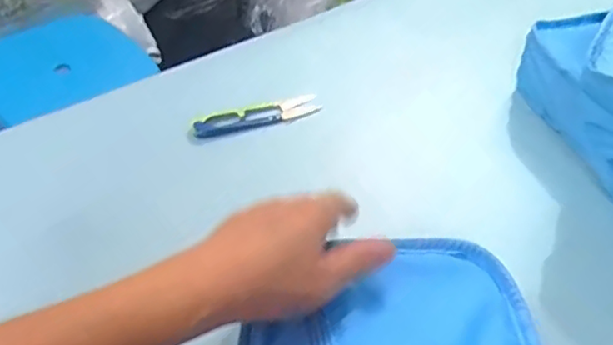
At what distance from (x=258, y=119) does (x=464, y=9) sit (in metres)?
0.320

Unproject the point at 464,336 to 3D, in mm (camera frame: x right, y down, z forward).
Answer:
(88, 91, 345)

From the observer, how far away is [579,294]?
45.7cm

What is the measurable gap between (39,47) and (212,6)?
1.910 feet

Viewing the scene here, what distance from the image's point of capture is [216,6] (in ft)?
5.121

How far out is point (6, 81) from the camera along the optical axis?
3.576 feet

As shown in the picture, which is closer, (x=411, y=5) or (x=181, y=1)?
(x=411, y=5)

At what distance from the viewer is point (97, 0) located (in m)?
1.228

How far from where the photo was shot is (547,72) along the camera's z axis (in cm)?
55.7

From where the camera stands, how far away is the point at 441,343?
338 millimetres

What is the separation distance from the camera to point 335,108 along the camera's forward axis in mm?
573

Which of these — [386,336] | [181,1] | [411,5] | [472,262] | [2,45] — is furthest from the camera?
[181,1]

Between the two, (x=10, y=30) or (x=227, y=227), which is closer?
(x=227, y=227)

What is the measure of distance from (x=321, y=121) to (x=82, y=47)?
2.239 ft

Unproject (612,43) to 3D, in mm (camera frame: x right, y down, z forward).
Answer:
(239, -100, 483)

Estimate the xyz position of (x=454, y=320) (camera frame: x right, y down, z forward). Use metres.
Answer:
(0.084, 0.084, 0.351)

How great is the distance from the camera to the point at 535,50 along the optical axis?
0.573m

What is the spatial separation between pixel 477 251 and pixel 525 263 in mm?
107

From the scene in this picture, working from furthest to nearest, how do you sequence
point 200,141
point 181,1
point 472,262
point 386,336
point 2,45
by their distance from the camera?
point 181,1
point 2,45
point 200,141
point 472,262
point 386,336

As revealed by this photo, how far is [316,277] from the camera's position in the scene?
1.041 feet

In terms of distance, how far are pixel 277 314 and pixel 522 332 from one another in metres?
0.146

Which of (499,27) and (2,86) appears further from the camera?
(2,86)

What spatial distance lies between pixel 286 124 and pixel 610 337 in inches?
11.96
